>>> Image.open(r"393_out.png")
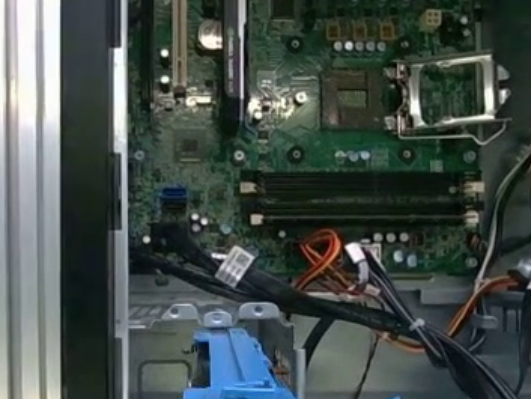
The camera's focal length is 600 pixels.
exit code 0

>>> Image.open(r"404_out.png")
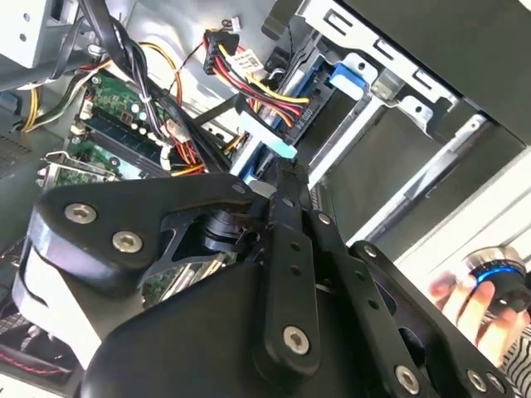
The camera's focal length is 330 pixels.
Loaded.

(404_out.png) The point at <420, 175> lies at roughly 7 inches from the camera.
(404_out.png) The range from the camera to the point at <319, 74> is 6 inches.
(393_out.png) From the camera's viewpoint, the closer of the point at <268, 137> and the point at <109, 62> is the point at <109, 62>.
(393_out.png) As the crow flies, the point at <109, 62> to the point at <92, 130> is 1 inch.
